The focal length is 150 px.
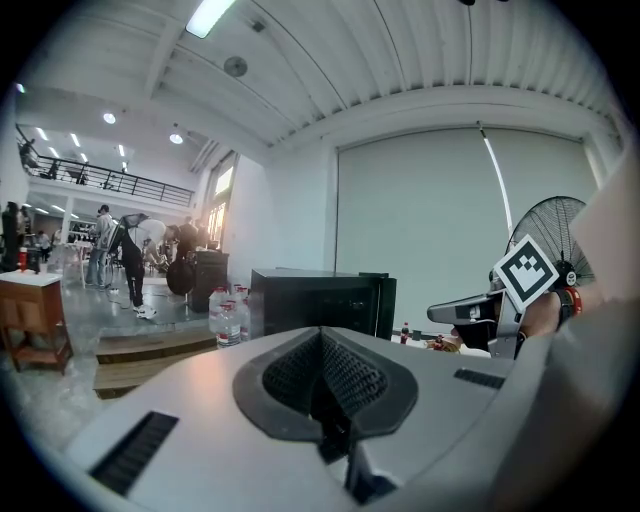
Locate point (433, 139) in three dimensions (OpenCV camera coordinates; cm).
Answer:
(136.8, -140.8, 130.5)

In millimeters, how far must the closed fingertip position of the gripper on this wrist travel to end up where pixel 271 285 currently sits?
270

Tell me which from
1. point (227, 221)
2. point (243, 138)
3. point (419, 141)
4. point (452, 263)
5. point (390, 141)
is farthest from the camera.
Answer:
point (227, 221)

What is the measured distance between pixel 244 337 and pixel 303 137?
2873 millimetres

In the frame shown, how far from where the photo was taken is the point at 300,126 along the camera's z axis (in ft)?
6.315

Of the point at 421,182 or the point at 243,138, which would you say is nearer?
the point at 421,182

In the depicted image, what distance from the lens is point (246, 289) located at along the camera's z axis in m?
1.948

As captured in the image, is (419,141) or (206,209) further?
(206,209)

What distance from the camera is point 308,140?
197.9 centimetres

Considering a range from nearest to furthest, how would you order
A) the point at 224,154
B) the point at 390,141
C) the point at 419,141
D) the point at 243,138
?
the point at 419,141
the point at 390,141
the point at 243,138
the point at 224,154

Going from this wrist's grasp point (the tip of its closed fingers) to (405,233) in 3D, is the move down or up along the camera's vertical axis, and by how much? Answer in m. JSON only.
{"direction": "up", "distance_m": 0.287}

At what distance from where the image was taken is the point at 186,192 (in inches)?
202.90

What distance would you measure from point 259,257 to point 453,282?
2553 mm

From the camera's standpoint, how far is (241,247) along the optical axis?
2.682 meters

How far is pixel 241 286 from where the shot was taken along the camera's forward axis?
6.559 feet

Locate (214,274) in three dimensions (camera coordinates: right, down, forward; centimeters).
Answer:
(-169.5, 30.6, 212.4)

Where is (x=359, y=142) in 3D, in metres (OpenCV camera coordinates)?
(0.550, -1.597, 1.810)

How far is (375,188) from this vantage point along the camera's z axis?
167.8 cm

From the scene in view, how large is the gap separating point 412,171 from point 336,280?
1.766 metres

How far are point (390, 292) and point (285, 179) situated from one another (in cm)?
227.0

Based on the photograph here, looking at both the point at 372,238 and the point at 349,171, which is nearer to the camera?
the point at 372,238

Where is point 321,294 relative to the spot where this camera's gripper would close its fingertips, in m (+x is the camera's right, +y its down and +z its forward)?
(-0.004, 0.122, 0.555)

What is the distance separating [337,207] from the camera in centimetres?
192.4

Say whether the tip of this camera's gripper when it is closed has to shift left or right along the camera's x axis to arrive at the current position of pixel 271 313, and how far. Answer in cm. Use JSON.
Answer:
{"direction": "left", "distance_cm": 12.6}

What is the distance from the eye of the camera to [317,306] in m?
0.682

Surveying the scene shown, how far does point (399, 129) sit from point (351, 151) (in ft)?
2.366

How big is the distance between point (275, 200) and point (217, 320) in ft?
6.089
